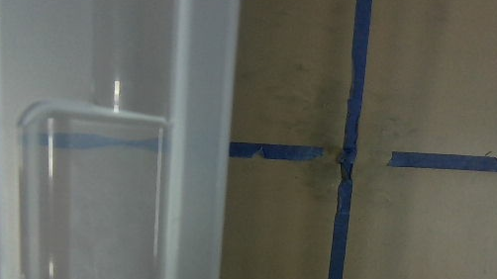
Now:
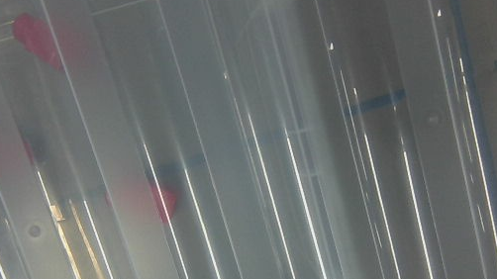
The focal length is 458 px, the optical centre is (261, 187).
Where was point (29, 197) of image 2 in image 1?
out of view
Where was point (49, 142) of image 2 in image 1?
out of view
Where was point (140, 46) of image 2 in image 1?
out of view
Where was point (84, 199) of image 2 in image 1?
out of view
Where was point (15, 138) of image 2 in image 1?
out of view
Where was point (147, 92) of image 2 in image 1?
out of view
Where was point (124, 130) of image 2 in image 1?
out of view
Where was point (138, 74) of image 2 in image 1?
out of view
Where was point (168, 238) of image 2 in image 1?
out of view
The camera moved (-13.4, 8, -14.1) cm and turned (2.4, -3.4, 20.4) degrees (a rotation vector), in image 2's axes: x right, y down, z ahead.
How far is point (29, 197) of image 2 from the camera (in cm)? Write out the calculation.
Same point in image 1: out of view, so can't triangulate
Depth by eye ≈ 43.8 cm
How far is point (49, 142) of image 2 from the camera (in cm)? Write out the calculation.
Same point in image 1: out of view, so can't triangulate
Depth by eye ≈ 43.1 cm
